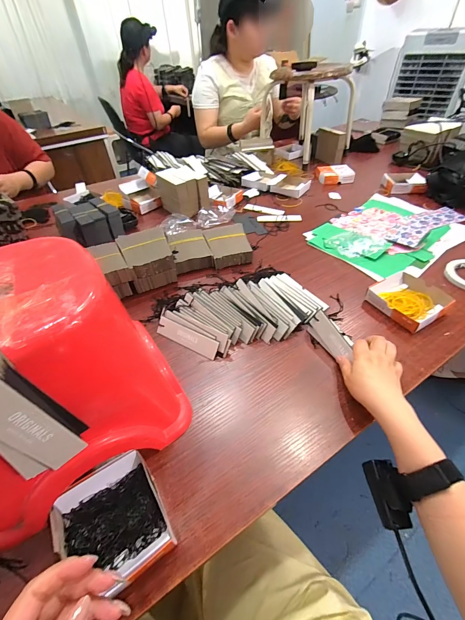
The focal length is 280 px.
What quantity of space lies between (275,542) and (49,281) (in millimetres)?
529

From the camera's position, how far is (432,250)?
0.665m

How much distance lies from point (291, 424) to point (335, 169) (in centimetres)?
95.2

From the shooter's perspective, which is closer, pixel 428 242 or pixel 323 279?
pixel 323 279

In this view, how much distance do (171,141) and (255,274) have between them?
2.068m

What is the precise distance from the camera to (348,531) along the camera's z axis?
2.853ft

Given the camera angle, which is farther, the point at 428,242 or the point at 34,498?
the point at 428,242

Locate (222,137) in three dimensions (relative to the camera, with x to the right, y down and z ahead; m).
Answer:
(-0.047, -0.812, 1.310)

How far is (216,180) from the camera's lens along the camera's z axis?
0.932m

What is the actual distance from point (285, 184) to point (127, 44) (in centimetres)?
164.7

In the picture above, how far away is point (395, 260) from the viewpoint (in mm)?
644

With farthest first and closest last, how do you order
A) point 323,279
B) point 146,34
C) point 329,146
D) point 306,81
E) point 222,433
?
point 146,34
point 329,146
point 306,81
point 323,279
point 222,433

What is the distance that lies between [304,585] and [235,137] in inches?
59.02

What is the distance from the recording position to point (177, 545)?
0.295 metres

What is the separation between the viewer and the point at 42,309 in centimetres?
25.1

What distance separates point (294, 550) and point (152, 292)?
0.543 metres

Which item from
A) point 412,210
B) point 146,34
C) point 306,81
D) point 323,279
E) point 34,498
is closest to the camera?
point 34,498

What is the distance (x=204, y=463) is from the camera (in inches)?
13.96

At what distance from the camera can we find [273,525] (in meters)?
0.490

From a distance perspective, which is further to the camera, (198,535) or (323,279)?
(323,279)

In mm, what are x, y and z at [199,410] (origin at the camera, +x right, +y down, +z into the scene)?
(-48, 147, 406)

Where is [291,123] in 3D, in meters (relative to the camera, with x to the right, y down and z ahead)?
(0.316, -0.992, 1.480)

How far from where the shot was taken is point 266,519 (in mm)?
490
